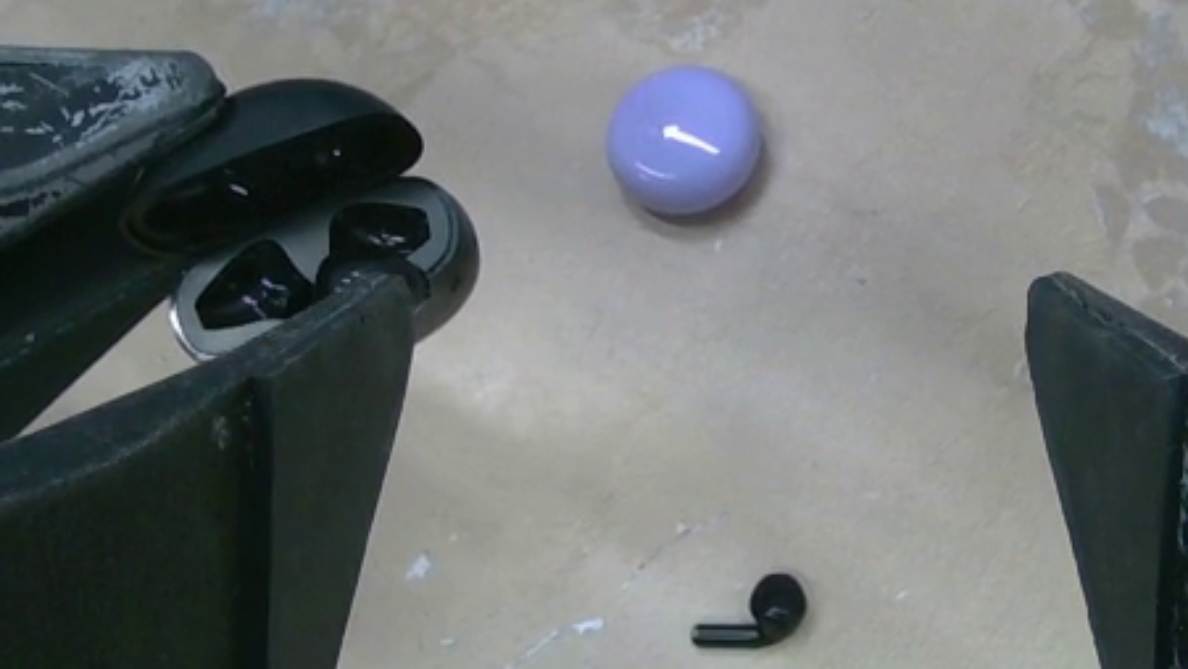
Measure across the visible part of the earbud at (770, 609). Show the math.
True size ≈ 2.8 cm
Opposite edges: (719, 647), (802, 587)
Size in the image = √((802 - 719)² + (647 - 587)²) = 102 px
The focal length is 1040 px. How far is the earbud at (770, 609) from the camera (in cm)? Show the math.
Distance = focal length · true size / size in the image = 1040 · 2.8 / 102 = 28.5 cm
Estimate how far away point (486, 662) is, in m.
0.290
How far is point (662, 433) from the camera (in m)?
0.309
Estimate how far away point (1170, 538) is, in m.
0.102
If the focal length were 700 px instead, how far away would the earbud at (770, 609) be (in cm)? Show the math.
Distance = focal length · true size / size in the image = 700 · 2.8 / 102 = 19.2 cm
